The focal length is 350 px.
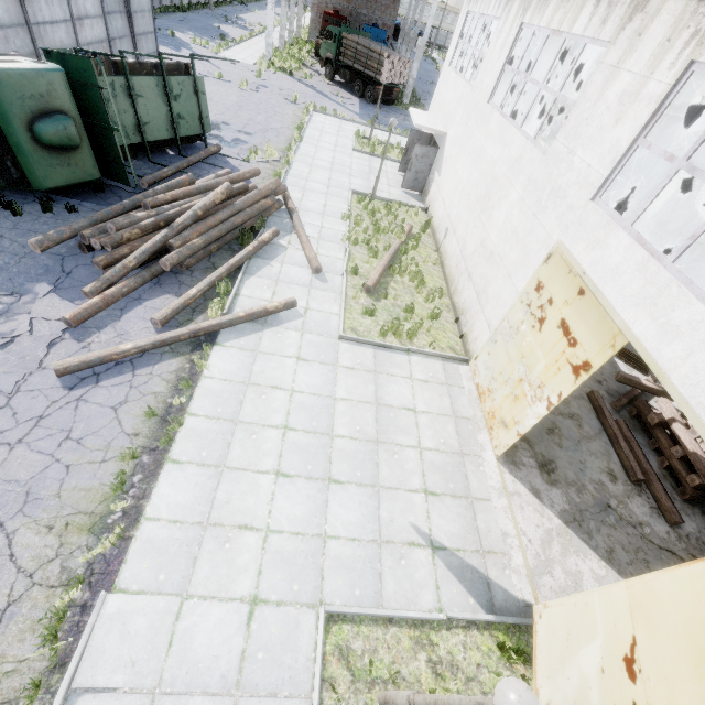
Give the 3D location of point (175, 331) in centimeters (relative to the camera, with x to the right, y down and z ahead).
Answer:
(-406, -49, 809)

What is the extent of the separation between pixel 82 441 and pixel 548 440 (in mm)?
10016

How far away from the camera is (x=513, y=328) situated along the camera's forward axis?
8195mm

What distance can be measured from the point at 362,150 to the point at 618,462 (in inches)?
779

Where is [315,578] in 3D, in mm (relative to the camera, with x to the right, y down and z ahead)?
(-597, 3660, 5699)

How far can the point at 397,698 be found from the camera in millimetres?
4324

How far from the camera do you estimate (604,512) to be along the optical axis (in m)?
7.71

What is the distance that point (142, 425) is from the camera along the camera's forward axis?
22.1ft

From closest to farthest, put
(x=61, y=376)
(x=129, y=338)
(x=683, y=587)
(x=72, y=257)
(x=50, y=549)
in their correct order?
(x=683, y=587)
(x=50, y=549)
(x=61, y=376)
(x=129, y=338)
(x=72, y=257)

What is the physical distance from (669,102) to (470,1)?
16069 millimetres

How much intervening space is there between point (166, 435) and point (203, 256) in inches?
233

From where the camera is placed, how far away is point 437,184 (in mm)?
15969

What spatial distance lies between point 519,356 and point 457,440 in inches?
92.9

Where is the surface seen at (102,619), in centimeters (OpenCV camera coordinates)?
(-335, 359, 473)

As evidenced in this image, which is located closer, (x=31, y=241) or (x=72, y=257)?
(x=31, y=241)

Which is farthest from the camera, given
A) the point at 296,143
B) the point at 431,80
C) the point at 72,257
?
the point at 431,80

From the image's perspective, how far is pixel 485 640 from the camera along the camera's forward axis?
5.67m

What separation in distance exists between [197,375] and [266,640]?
16.5ft

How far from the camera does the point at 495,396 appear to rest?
8.45 metres

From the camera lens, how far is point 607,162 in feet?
20.9

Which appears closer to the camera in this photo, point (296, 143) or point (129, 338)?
point (129, 338)

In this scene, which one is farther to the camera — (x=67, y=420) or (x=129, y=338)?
(x=129, y=338)

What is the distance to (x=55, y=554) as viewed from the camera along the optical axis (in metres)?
5.14
